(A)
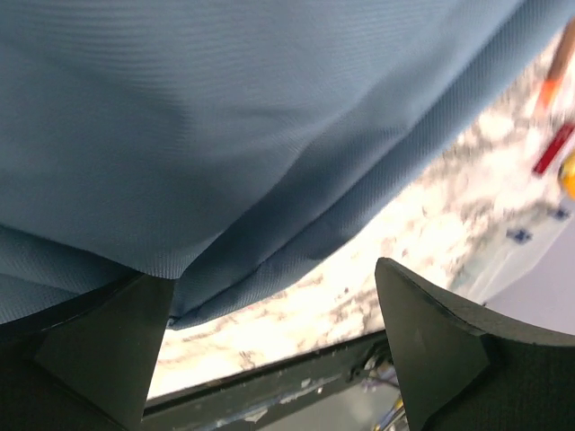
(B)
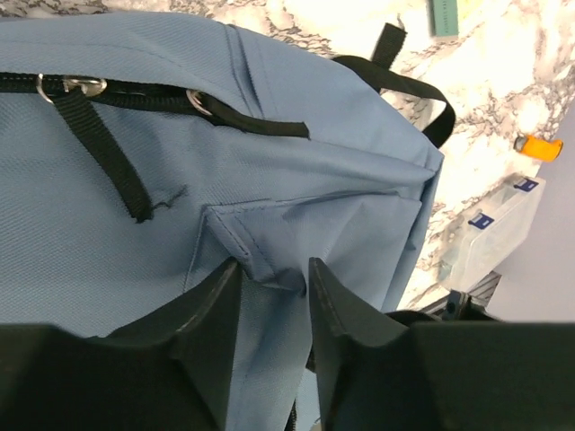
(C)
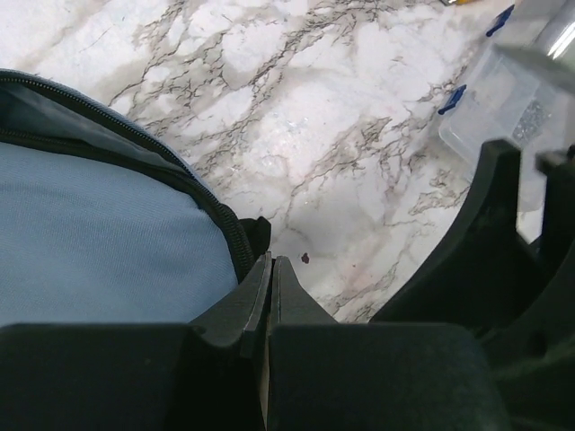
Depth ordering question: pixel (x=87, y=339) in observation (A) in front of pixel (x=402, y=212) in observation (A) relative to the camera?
yes
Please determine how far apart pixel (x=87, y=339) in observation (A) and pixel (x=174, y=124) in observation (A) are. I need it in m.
The distance of pixel (x=87, y=339) in observation (A) from pixel (x=174, y=124) in observation (A) is about 0.057 metres.
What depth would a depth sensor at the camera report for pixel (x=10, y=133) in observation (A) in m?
Pixel (x=10, y=133) in observation (A) appears at a camera distance of 0.084 metres.
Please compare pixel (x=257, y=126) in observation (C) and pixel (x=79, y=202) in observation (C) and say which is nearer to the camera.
Pixel (x=257, y=126) in observation (C) and pixel (x=79, y=202) in observation (C) differ in depth, and the closer of them is pixel (x=79, y=202) in observation (C).
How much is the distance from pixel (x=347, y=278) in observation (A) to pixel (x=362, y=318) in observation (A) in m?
The straight-line distance between pixel (x=347, y=278) in observation (A) and pixel (x=362, y=318) in observation (A) is 0.112 metres.
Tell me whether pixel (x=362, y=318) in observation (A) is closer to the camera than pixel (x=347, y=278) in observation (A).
no
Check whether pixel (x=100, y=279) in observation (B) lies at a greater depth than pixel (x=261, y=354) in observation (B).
no
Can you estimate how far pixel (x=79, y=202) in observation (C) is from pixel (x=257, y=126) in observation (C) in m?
The estimated distance from pixel (x=79, y=202) in observation (C) to pixel (x=257, y=126) in observation (C) is 0.176 metres.
